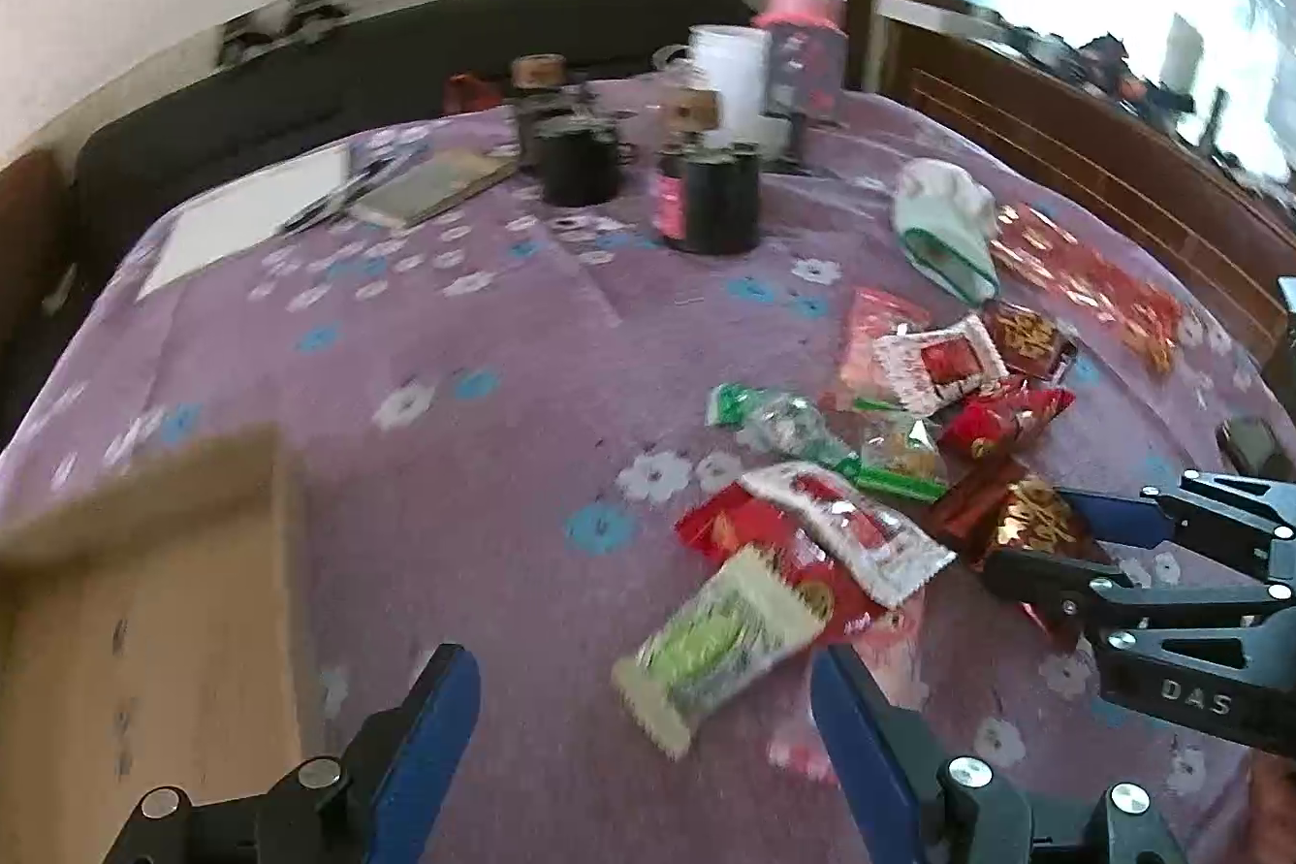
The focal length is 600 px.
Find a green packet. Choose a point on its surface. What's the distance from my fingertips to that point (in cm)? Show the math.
Where the fingertips would meet: pixel (644, 653), depth ~ 13.1 cm
Green packet: pixel (745, 619), depth ~ 15.7 cm
Ahead = object depth - fingertip depth = 15.7 - 13.1 = 2.6 cm
Right of the fingertips ~ 2.7 cm
Down from the fingertips ~ -0.2 cm
Total distance = sqrt(ahead**2 + right**2 + down**2) = sqrt(2.6**2 + 2.7**2 + (-0.2)**2) = 3.8 cm
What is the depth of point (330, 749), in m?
0.150
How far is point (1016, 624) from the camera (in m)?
0.176
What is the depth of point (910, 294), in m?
0.297
